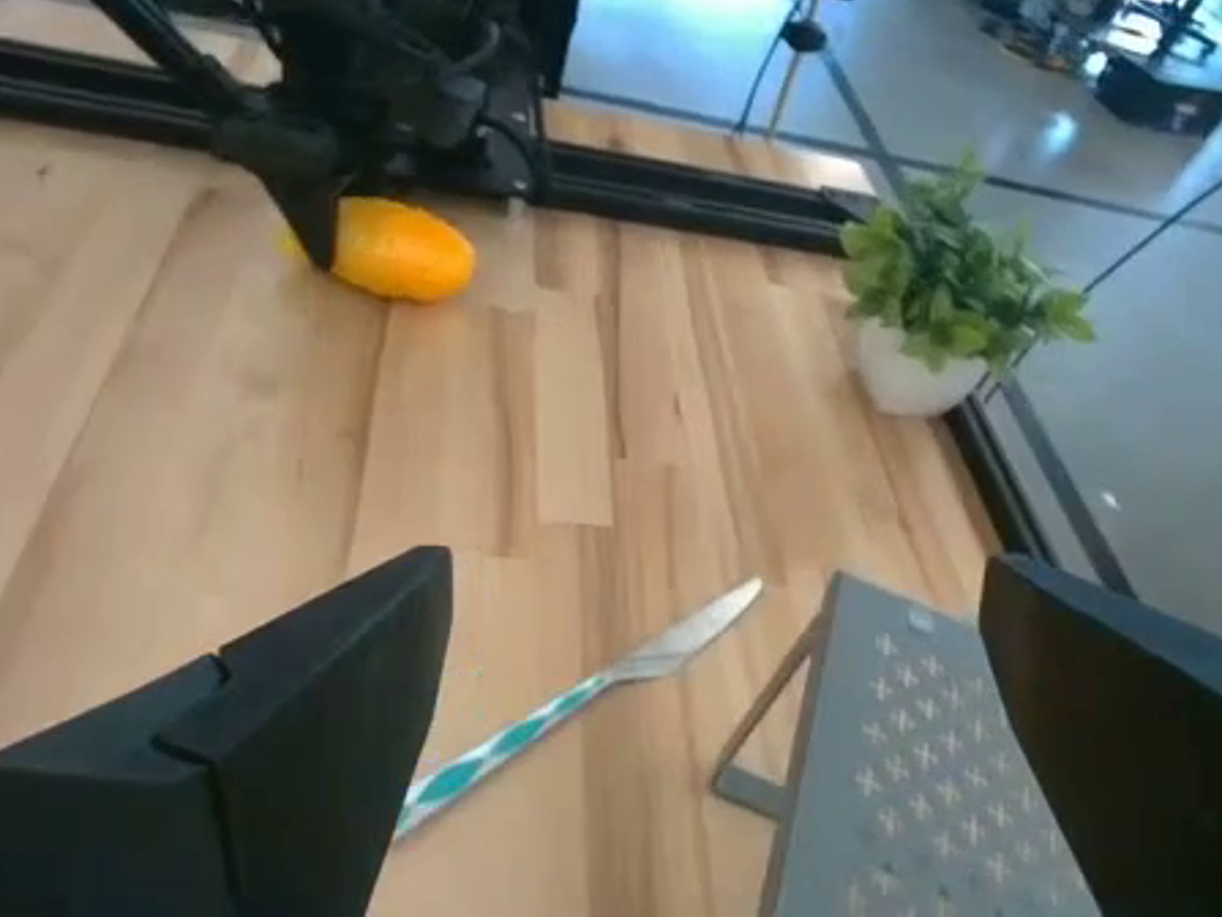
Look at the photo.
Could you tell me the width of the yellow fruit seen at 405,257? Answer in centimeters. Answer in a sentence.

The yellow fruit seen at 405,257 is roughly 5.8 centimeters across.

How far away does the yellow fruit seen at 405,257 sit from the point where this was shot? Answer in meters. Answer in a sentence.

The yellow fruit seen at 405,257 is at a depth of 0.546 meters.

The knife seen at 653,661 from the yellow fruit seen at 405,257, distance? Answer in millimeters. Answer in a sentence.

A string stretched from the knife seen at 653,661 to the yellow fruit seen at 405,257 would measure 291 millimeters.

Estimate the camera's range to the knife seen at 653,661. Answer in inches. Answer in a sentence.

The estimated depth of the knife seen at 653,661 from the camera is 17.0 inches.

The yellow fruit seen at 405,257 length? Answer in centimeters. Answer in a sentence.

The real-world length of the yellow fruit seen at 405,257 comes to approximately 8.5 centimeters.

